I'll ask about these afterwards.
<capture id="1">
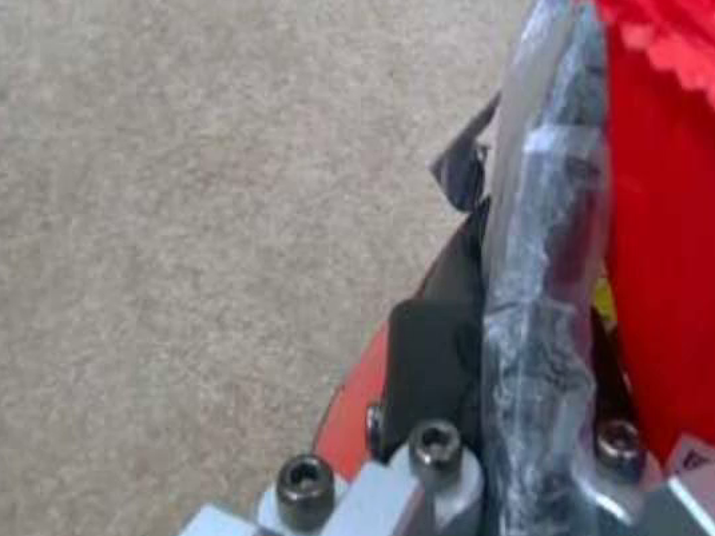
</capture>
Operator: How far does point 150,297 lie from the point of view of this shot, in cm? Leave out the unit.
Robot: 40.6
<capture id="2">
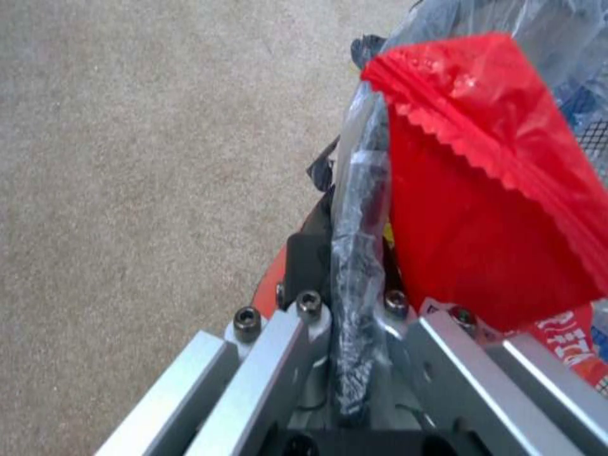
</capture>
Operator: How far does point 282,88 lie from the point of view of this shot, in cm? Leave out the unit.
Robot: 55.8
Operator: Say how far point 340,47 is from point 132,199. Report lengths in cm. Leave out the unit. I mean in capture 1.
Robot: 18.4
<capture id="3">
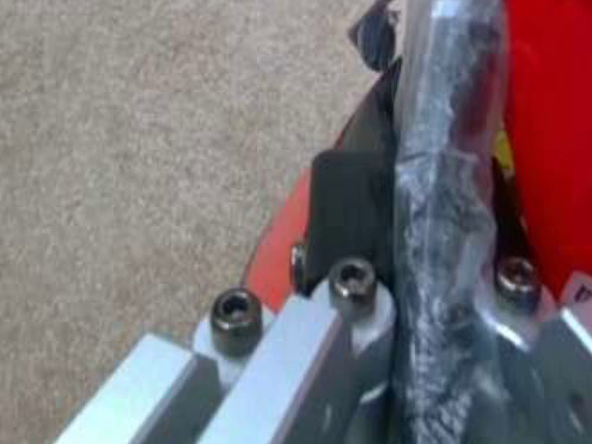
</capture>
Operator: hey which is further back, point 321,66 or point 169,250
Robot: point 321,66
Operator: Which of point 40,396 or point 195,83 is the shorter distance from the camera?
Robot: point 40,396
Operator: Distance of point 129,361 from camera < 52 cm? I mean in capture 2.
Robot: Yes.
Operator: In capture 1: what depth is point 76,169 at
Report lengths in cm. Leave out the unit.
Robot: 42.9
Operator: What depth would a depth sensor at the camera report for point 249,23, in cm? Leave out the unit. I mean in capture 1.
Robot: 50.8
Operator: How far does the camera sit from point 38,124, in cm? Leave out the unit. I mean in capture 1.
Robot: 43.6
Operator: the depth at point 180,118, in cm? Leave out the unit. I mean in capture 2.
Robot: 47.3
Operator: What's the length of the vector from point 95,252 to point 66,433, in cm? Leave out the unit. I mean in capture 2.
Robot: 14.7
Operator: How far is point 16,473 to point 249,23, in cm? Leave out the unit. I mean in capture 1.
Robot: 28.3
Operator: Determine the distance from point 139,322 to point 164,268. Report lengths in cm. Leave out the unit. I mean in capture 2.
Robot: 5.4
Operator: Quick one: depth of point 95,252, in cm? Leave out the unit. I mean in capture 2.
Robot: 37.1
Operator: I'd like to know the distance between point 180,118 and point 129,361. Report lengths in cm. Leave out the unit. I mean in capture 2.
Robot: 27.0
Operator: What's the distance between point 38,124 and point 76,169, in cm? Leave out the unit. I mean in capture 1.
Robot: 3.4
